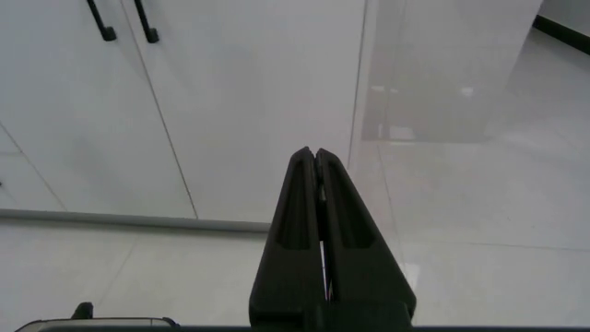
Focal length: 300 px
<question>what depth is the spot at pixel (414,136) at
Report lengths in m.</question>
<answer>1.330 m</answer>
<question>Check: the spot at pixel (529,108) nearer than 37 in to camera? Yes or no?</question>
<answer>No</answer>
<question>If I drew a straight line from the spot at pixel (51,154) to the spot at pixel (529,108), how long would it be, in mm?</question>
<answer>1912 mm</answer>
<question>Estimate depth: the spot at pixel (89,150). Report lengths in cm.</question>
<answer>71.9 cm</answer>
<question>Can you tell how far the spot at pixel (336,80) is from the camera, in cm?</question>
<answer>54.5 cm</answer>
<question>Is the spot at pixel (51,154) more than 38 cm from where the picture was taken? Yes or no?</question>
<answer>Yes</answer>
